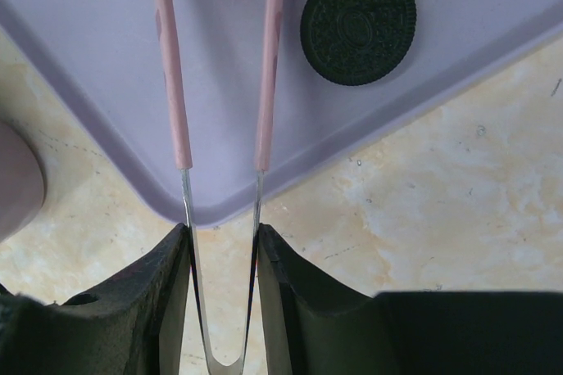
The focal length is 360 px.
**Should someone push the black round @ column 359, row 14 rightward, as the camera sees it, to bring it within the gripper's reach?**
no

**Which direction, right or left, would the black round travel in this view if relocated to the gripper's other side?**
left

